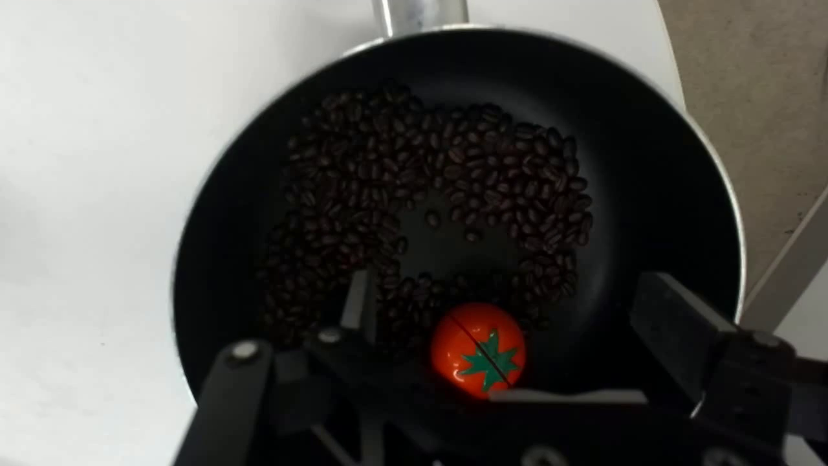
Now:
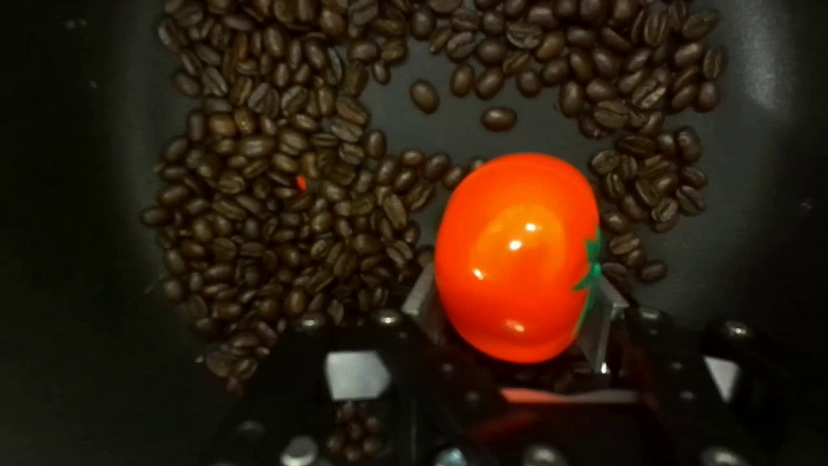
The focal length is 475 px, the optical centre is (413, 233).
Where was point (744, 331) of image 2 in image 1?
on the gripper
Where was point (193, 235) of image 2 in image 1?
[283, 287]
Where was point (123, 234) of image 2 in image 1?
[243, 287]
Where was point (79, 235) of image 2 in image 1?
[227, 292]
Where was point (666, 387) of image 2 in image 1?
on the gripper
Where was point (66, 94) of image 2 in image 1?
[232, 212]
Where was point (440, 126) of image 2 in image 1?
[440, 237]
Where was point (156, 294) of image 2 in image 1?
[258, 322]
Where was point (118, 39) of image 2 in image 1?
[258, 175]
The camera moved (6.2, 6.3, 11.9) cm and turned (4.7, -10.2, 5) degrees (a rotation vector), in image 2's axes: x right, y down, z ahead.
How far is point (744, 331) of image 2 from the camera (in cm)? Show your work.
Same point in image 1: it moves with the camera, so can't triangulate
Estimated depth ≈ 11.6 cm
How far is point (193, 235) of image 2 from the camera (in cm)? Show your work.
Same point in image 1: (283, 287)
Lens distortion: small
Without the rotation = (283, 287) rotated by (-4.7, 10.2, -5) degrees = (376, 332)
Disparity in x = 376 - 193 = 183 px
Pixels from centre = 376 - 413 = -37 px
Depth = (focal length · move right - pixels from centre · move ahead) / disparity = (475 · 6.2 - (-37) · 11.9) / 183 = (2945 - (-440.3)) / 183 = 3385.3 / 183 = 18.5 cm
